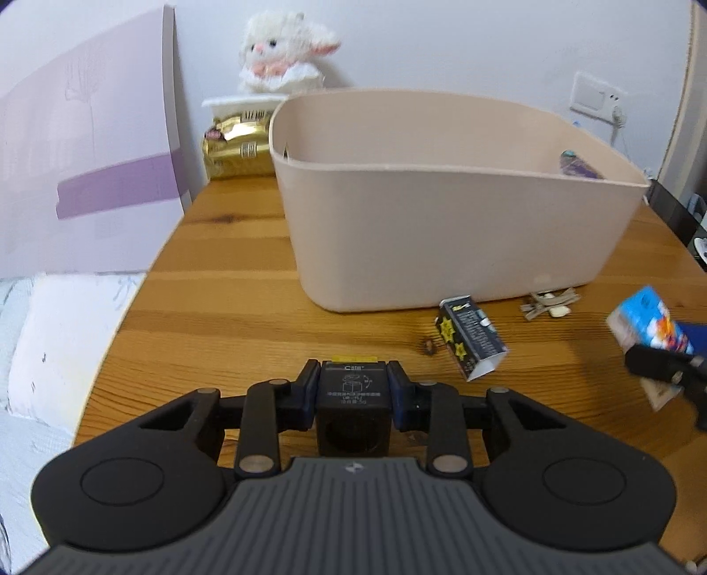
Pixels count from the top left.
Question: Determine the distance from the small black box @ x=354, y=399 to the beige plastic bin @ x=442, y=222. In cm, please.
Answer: Straight line: 10.7 cm.

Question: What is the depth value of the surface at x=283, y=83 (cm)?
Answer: It's roughly 39.7 cm from the lens.

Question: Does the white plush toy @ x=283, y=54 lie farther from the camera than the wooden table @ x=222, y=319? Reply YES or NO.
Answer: YES

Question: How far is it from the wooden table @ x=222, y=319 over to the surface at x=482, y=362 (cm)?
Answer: Estimated: 19.0 cm.

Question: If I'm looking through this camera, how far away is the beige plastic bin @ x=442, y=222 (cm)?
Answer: 17.3 cm or so.

